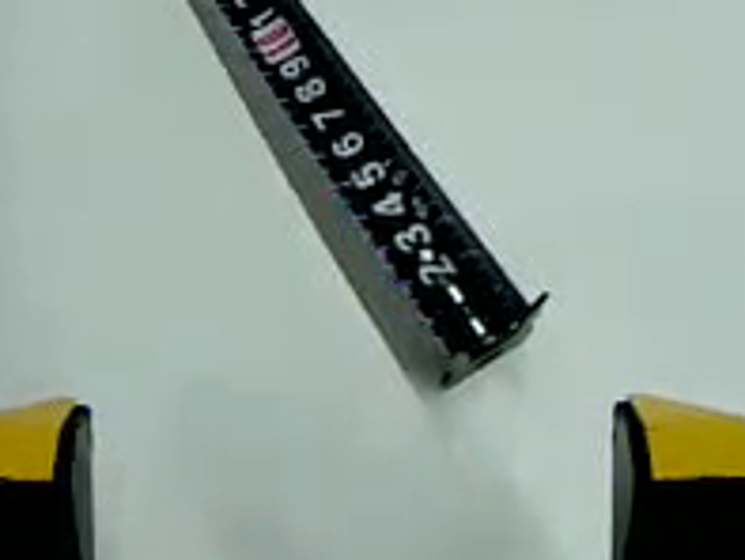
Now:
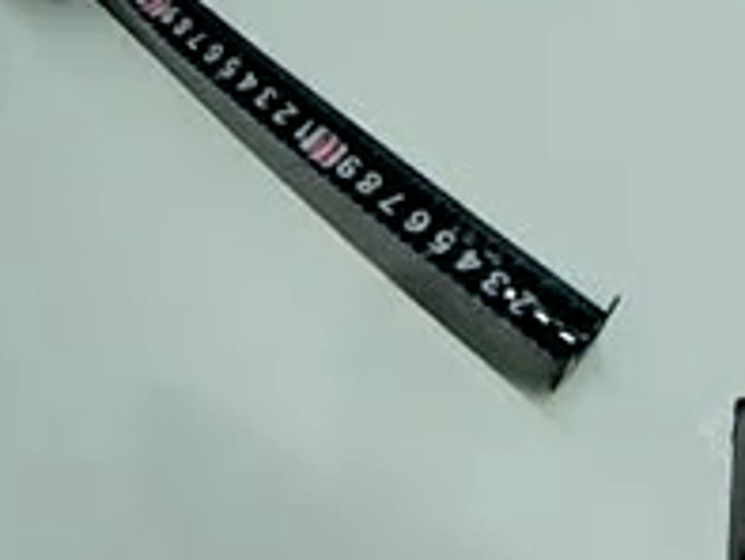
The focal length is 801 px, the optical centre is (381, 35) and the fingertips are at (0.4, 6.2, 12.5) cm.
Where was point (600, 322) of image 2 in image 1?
[520, 319]
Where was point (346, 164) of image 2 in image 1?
[292, 64]
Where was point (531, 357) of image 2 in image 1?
[425, 343]
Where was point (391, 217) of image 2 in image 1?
[320, 134]
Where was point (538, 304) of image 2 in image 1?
[455, 276]
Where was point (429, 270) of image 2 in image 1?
[340, 205]
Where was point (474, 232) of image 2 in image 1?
[407, 172]
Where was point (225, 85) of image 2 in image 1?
out of view
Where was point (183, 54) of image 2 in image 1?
out of view
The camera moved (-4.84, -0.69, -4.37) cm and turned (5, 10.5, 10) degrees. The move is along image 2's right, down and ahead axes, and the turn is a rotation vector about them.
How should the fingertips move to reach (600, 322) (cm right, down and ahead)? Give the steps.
In image 1: (520, 319)
Lens distortion: large, but it has little effect on this depth
Corrected for the turn = (520, 319) rotated by (-5, -10.5, -10) degrees = (428, 377)
Shift in x = 428 - 600 = -172 px
Pixels from centre = 428 - 381 = 47 px
Depth = (focal length * move right - pixels from centre * move ahead) / shift = (801 * (-4.84) - 47 * (-4.37)) / (-172) = (-3876.84 - (-205.39)) / (-172) = -3671.45 / (-172) = 21.3 cm
Right of the camera ~ 6.3 cm
Down from the camera ~ 8.2 cm
Offset = (right, down, depth) - fingertips = (6.3, 8.2, 21.3) - (0.4, 6.2, 12.5) = (5.9, 2.0, 8.8) cm
Between the fingers? no
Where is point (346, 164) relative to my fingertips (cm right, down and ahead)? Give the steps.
In image 1: (292, 64)
Lens distortion: small
Corrected for the turn = (292, 64) rotated by (-5, -10.5, -10) degrees = (151, 166)
Shift in x = 151 - 346 = -195 px
Pixels from centre = 151 - 381 = -230 px
Depth = (focal length * move right - pixels from centre * move ahead) / shift = (801 * (-4.84) - (-230) * (-4.37)) / (-195) = (-3876.84 - 1005.1) / (-195) = -4881.94 / (-195) = 25.0 cm
Right of the camera = (x - centre x) * depth / focal length = (346 - 381) * 25.0 / 801 = -1.1 cm
Down from the camera = (y - centre y) * depth / focal length = (164 - 35) * 25.0 / 801 = 4.0 cm
Offset = (right, down, depth) - fingertips = (-1.1, 4.0, 25.0) - (0.4, 6.2, 12.5) = (-1.5, -2.2, 12.5) cm
Between the fingers? no
